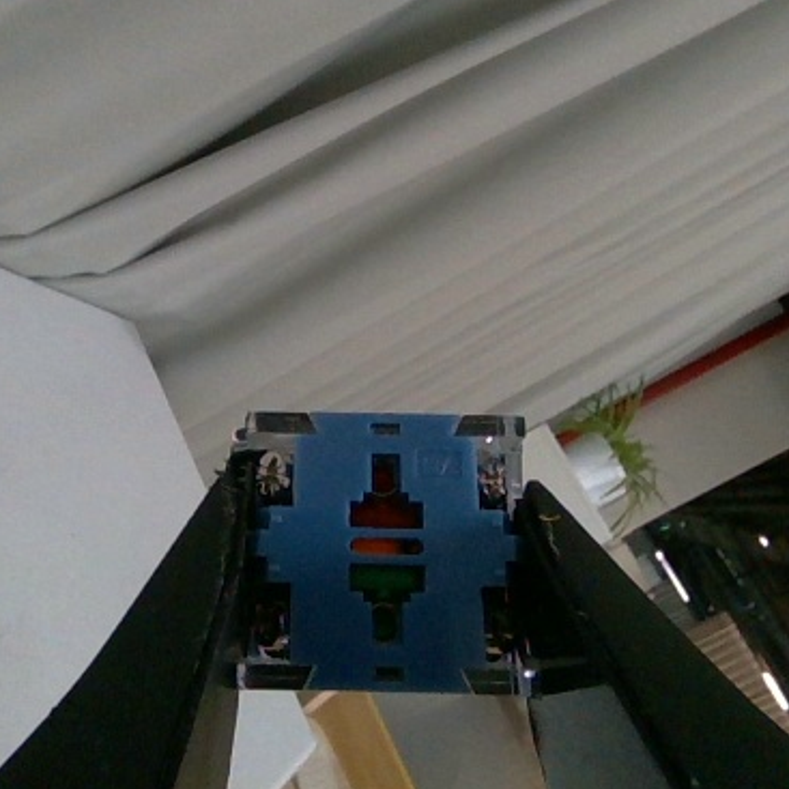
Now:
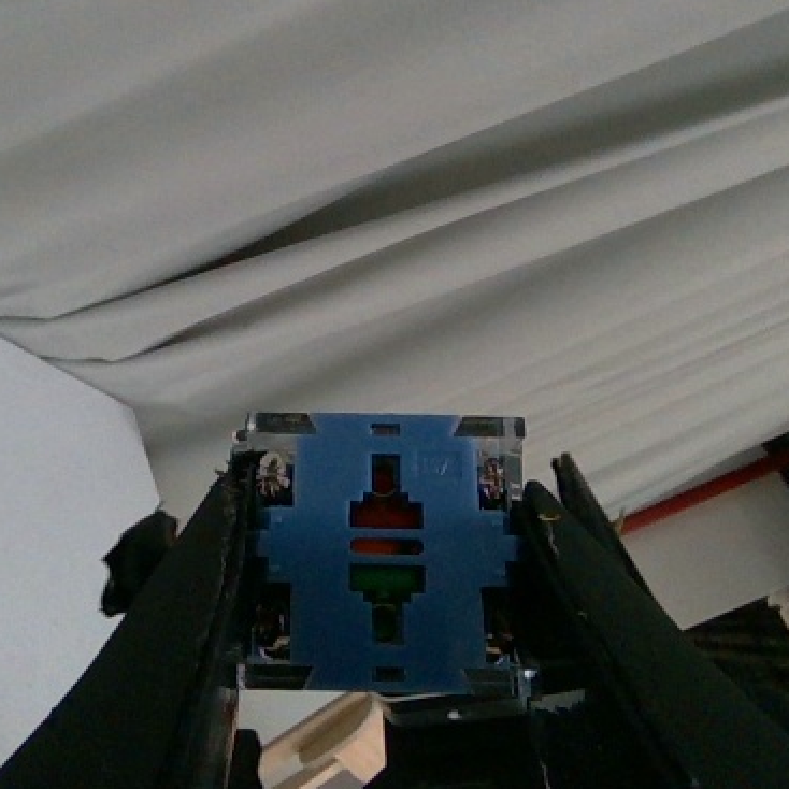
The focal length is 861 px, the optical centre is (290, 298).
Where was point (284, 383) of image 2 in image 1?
[286, 279]
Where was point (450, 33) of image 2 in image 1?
out of view
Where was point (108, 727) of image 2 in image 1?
on the gripper
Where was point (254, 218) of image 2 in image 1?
[223, 103]
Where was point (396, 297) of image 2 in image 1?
[385, 175]
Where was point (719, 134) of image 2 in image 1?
out of view
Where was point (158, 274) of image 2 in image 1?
[132, 175]
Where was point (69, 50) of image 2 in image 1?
out of view
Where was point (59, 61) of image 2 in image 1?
out of view
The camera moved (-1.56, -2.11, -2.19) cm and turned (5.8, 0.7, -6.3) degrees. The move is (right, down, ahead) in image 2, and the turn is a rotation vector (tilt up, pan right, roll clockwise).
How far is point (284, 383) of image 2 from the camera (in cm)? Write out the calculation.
Match in image 1: (286, 279)
Lens distortion: small
With the camera's turn undone = (286, 279) rotated by (-5.8, -0.7, 6.3) degrees = (273, 365)
Shift in y = 365 - 383 = -18 px
Pixels from centre = 365 - 298 = 67 px
Depth = (focal length · move down - pixels from centre · move ahead) / shift = (861 · (-2.11) - 67 · (-2.19)) / (-18) = (-1816.71 - (-146.73)) / (-18) = -1669.98 / (-18) = 92.8 cm
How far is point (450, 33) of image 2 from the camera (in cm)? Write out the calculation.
Match in image 1: out of view, so can't triangulate
Depth ≈ 51.4 cm
